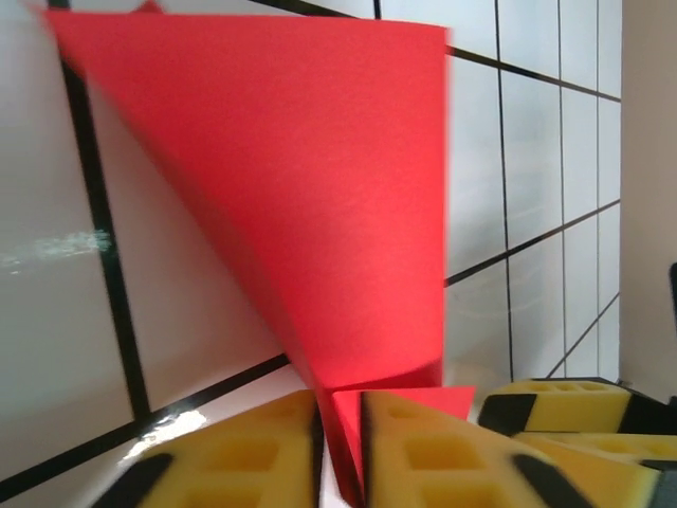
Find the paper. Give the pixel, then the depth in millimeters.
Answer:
[317, 191], 104 millimeters

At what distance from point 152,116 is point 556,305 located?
297 millimetres

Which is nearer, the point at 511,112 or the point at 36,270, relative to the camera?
the point at 36,270

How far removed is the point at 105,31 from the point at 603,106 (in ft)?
1.363

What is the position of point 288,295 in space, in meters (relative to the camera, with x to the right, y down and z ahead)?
(-0.012, 0.010, 0.107)

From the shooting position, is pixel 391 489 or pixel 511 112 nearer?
pixel 391 489

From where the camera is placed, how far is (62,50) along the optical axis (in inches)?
3.14

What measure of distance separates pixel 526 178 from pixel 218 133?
8.30 inches

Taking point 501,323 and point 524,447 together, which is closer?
point 524,447

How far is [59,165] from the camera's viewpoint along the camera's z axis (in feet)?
0.263

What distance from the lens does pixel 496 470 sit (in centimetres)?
6.0

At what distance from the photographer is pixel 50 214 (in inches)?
3.13

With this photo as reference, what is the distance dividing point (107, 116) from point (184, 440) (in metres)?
0.066

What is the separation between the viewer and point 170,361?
0.098m

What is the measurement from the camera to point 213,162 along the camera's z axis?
0.092m

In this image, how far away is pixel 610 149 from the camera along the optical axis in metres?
0.396

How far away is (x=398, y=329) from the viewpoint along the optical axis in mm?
128

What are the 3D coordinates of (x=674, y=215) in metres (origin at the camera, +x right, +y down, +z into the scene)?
(0.374, -0.045, 0.458)
